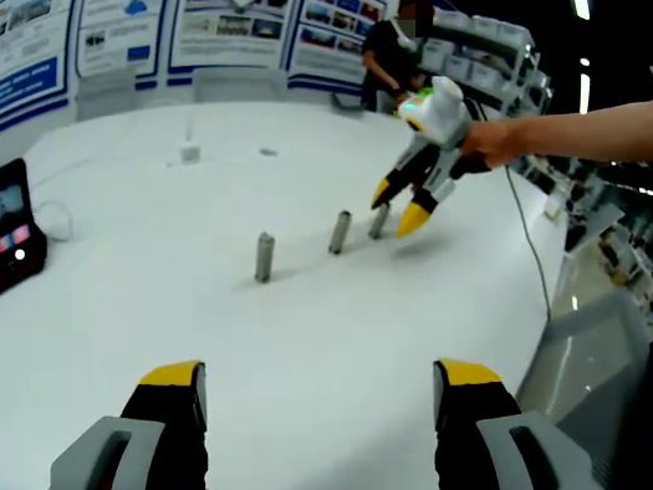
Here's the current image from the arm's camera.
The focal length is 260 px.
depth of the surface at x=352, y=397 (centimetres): 19.0
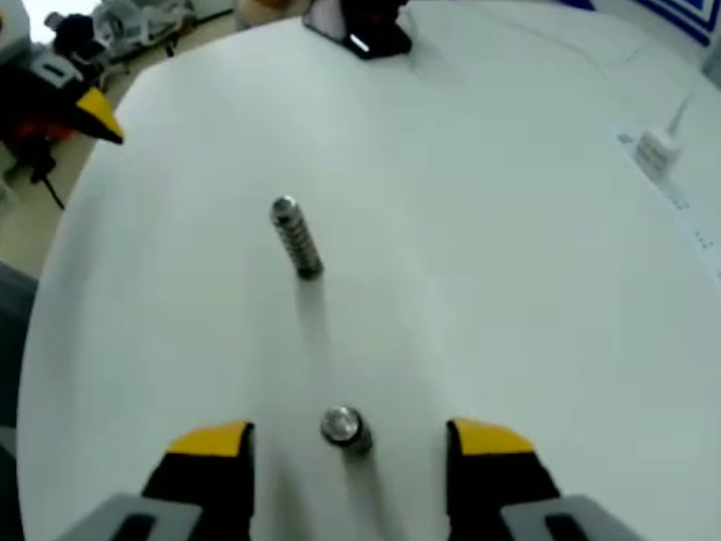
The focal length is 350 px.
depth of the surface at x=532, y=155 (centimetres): 24.2
